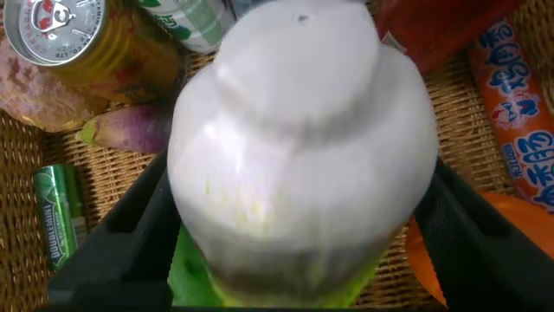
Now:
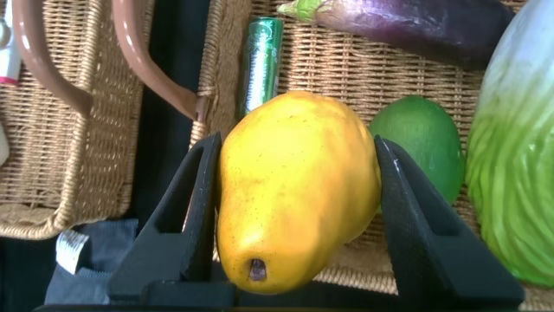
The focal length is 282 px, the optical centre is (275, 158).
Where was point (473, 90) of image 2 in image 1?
hidden
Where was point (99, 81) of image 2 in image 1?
out of view
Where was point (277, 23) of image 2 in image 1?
[55, 169]
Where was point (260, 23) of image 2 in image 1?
[40, 174]
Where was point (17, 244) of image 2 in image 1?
out of view
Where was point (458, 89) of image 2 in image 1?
hidden
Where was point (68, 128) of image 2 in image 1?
out of view
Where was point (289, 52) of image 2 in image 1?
[90, 182]
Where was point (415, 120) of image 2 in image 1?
hidden
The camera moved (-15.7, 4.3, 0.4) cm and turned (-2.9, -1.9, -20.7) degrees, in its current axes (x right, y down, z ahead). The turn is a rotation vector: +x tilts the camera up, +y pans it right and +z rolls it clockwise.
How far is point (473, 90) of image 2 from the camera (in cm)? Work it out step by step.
Match in image 1: hidden, so can't triangulate
Depth ≈ 21.5 cm
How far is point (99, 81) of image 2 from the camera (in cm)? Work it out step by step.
Match in image 1: out of view, so can't triangulate
Depth ≈ 20.7 cm
